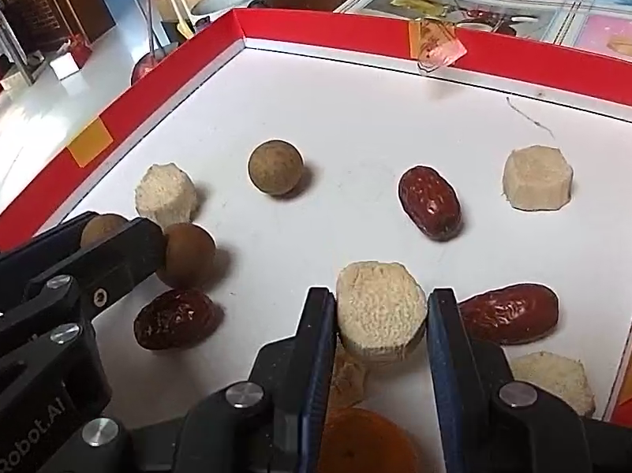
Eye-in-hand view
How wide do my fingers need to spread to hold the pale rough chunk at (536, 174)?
2.5 centimeters.

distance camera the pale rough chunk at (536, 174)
16.5 centimeters.

